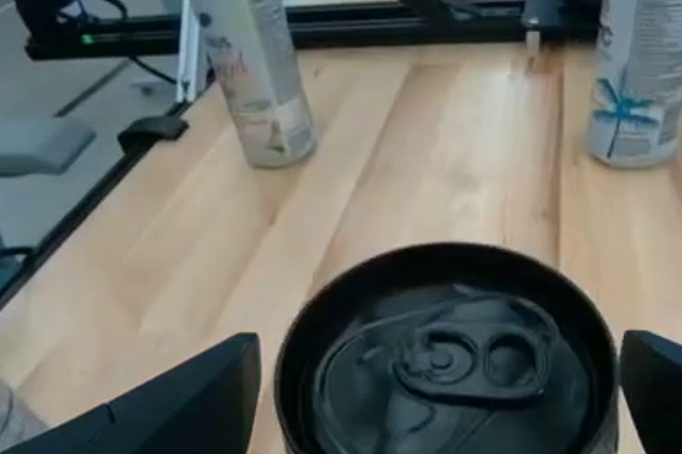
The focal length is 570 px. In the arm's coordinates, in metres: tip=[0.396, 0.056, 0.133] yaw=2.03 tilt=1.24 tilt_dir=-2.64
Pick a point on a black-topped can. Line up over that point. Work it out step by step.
Black-topped can: at (447, 396)
Going straight down, the gripper lands at: (448, 350)
Offset right in the image ≈ -0.001 m
Offset up in the image ≈ -0.017 m
Image right, in the arm's axes = (cos(yaw), sin(yaw)) = (cos(2.03), sin(2.03)) = (-0.443, 0.896)
Image up, in the arm's axes = (-sin(yaw), cos(yaw)) = (-0.896, -0.443)
Move = offset right × image right + offset up × image up = -0.001 × (-0.443, 0.896) + (-0.017) × (-0.896, -0.443) = (0.016, 0.007) m
New position = tip + move = (0.396, 0.056) + (0.016, 0.007) = (0.412, 0.063) m
Distance to move = √(0.016² + 0.007²) = 0.017 m
Lined up to begin with (within 0.02 m)? 0.017 < 0.02, so yes
